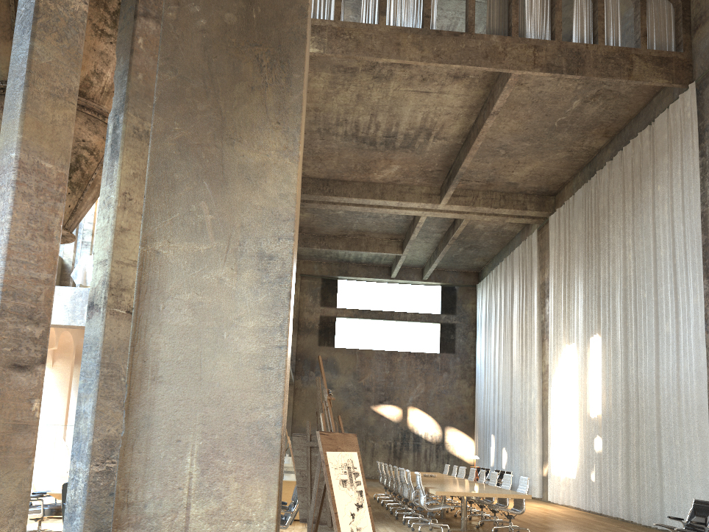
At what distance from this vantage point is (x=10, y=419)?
366 centimetres

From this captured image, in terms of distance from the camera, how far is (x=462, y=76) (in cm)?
1450

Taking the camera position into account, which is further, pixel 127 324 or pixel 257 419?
pixel 127 324

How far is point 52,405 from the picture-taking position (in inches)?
519

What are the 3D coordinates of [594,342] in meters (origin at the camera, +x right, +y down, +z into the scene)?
(6.04, 1.92, 16.09)

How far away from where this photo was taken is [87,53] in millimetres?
7072

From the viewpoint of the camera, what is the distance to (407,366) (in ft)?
92.7

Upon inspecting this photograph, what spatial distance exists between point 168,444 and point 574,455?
1470cm

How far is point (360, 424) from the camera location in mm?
27440

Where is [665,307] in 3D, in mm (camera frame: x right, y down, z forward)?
(6286, 849, 13021)

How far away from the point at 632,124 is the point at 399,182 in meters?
6.83

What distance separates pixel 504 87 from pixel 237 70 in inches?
387

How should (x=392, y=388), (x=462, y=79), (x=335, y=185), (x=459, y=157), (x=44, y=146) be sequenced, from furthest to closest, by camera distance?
(x=392, y=388), (x=335, y=185), (x=459, y=157), (x=462, y=79), (x=44, y=146)

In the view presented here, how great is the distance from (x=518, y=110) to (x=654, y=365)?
6.65m

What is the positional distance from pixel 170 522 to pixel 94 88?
4.94m

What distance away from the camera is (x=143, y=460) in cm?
426

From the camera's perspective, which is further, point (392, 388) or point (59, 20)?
point (392, 388)

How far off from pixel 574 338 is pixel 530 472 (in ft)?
16.7

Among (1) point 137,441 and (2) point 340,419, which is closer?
(1) point 137,441

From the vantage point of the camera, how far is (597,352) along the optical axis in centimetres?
1582

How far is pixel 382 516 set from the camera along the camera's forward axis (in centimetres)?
1277

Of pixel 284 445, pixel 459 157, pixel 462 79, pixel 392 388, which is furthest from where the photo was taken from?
pixel 392 388

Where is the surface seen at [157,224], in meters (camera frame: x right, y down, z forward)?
(-1.41, -0.29, 4.71)
